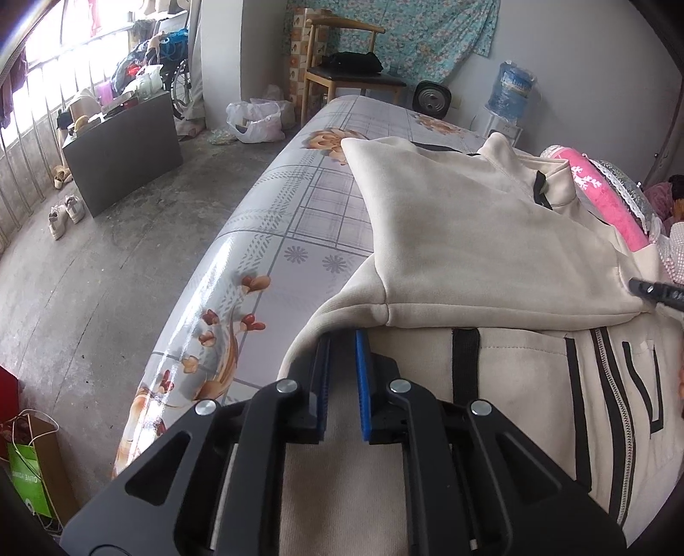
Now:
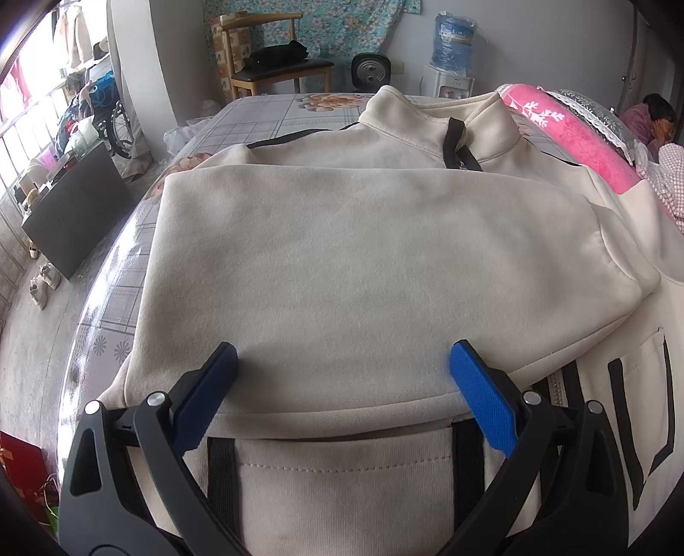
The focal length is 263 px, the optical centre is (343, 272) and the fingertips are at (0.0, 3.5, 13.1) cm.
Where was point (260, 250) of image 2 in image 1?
[455, 217]
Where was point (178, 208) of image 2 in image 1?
[383, 167]
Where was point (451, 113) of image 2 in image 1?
[534, 165]
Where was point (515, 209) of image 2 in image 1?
[574, 241]
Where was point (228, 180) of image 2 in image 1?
[414, 162]
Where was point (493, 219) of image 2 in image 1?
[563, 242]
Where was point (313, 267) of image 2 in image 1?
[487, 238]
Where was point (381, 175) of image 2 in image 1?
[507, 196]
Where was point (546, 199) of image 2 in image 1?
[589, 240]
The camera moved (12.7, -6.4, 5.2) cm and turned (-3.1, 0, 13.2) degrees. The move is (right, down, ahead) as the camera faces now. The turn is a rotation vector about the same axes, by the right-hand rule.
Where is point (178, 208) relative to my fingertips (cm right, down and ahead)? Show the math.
In image 1: (383, 167)
Lens distortion: too large to triangulate
Estimated depth ≈ 15.9 cm
Right of the camera ≈ -11.9 cm
Down from the camera ≈ -4.6 cm
From the fingertips = (right, down, depth) − fingertips = (-11.9, -4.6, 15.9) − (0.0, 3.5, 13.1) = (-11.9, -8.1, 2.8) cm
Would the fingertips close on that exact spot? no
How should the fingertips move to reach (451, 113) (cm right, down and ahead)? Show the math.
In image 1: (534, 165)
Lens distortion: too large to triangulate
Estimated depth ≈ 23.7 cm
Right of the camera ≈ 12.0 cm
Down from the camera ≈ -17.9 cm
From the fingertips = (right, down, depth) − fingertips = (12.0, -17.9, 23.7) − (0.0, 3.5, 13.1) = (12.0, -21.4, 10.6) cm
Would the fingertips close on that exact spot? no
